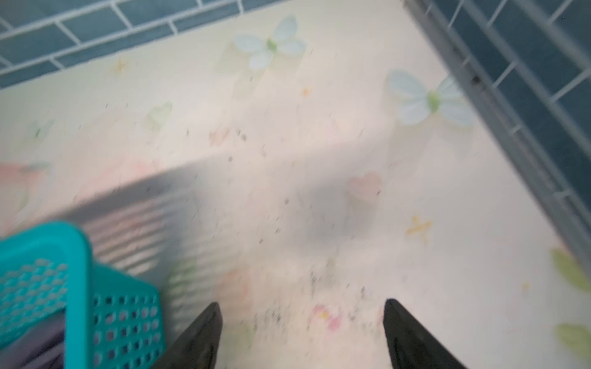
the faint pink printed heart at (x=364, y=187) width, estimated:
3.6 cm
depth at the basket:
12.3 cm
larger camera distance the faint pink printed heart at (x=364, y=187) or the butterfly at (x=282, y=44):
The butterfly
